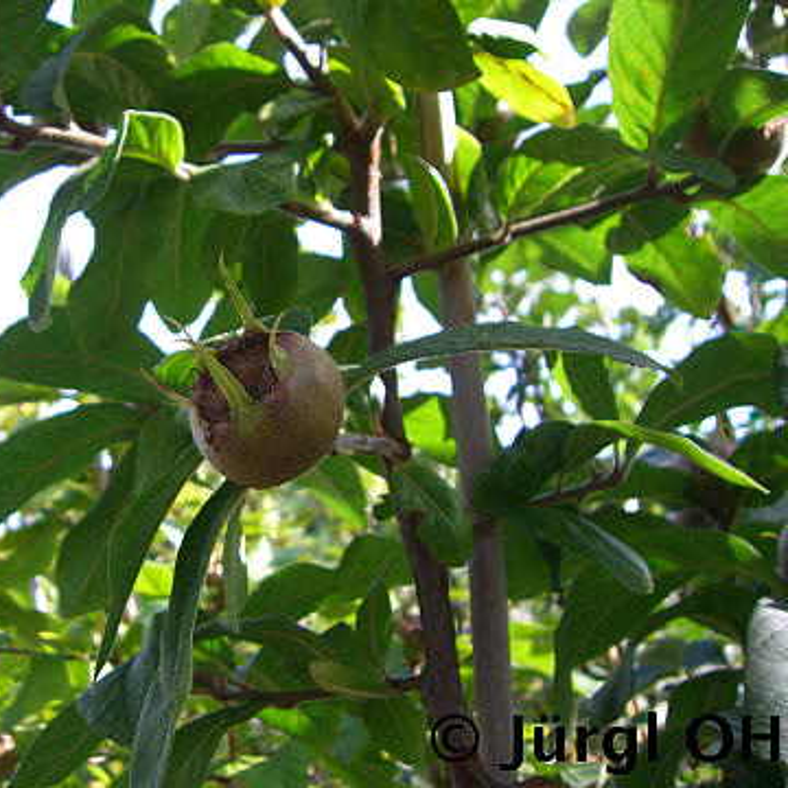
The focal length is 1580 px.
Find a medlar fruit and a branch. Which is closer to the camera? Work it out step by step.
Medlar fruit: at (265, 403), depth ≈ 38.5 cm
Branch: at (548, 224), depth ≈ 54.7 cm
Comparison: 38.5 < 54.7
Answer: medlar fruit
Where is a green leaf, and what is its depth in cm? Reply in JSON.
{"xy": [495, 342], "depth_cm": 40.0}
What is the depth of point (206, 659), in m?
0.540
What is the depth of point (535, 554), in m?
0.582
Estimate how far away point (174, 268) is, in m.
0.609
